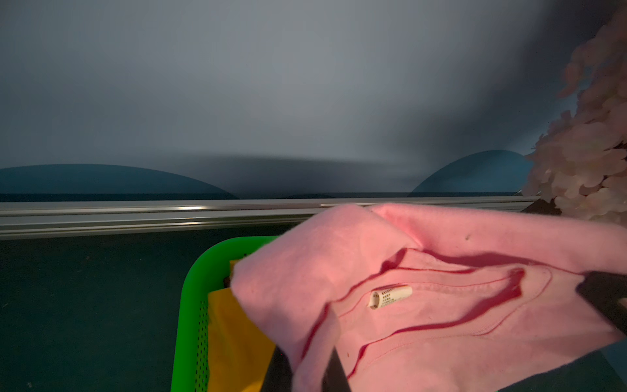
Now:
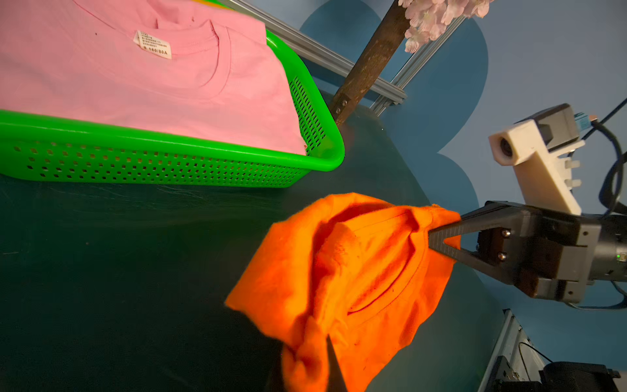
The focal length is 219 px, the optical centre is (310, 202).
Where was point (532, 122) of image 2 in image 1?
moved
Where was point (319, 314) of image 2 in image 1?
moved
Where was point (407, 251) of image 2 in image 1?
moved
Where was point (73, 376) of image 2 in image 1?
out of view
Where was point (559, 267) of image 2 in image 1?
out of view
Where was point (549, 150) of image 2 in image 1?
out of view
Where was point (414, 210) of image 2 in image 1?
moved
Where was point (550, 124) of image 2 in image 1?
out of view
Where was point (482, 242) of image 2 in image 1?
moved
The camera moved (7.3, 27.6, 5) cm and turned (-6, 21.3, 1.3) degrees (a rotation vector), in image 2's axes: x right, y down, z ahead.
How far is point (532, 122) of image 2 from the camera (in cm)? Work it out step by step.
Match in image 1: it moved, so can't triangulate
Estimated depth ≈ 18.2 cm
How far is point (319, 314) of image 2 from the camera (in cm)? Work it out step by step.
Match in image 1: it moved, so can't triangulate
Estimated depth ≈ 8.1 cm
